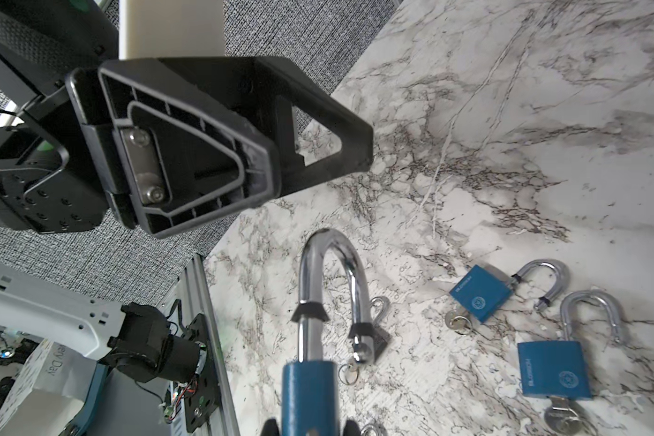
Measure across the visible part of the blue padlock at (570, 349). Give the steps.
Real size ≈ 6.7 cm
Opposite edges: (566, 296), (575, 398)
Size in pixels = √((575 − 566)² + (398 − 296)²) = 102 px
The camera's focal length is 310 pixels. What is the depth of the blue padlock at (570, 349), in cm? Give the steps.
Distance from the camera = focal length × real size ÷ size in pixels = 310 × 6.7 ÷ 102 = 20.4 cm
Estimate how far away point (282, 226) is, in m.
0.560
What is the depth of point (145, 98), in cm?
12.0
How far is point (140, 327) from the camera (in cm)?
44.3
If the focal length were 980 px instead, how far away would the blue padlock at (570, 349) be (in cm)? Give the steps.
Distance from the camera = focal length × real size ÷ size in pixels = 980 × 6.7 ÷ 102 = 64.4 cm
